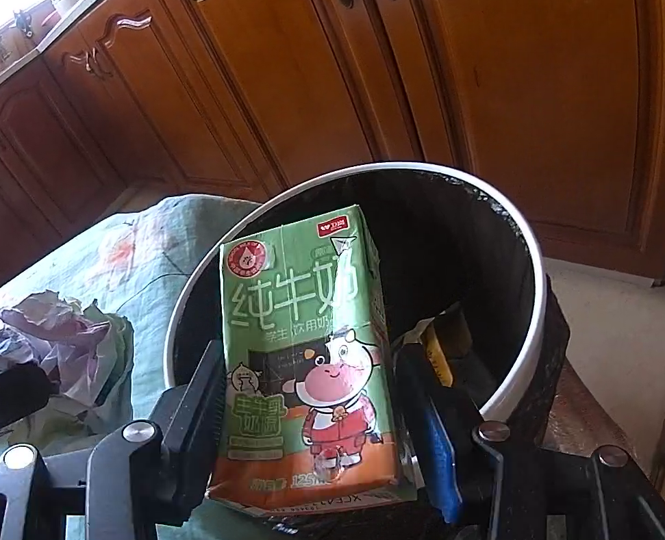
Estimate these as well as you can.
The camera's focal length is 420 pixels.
(1) As seen in the photo, which lies farther from the camera: the bin at [523, 362] or the surface at [216, 471]?
Solution: bin at [523, 362]
(2) How far from the camera would you say the green milk carton at [304, 355] is? (in centimeters)
Solution: 9.9
(3) The surface at [644, 428] and the surface at [633, 282]: which is further from the camera?
Solution: surface at [633, 282]
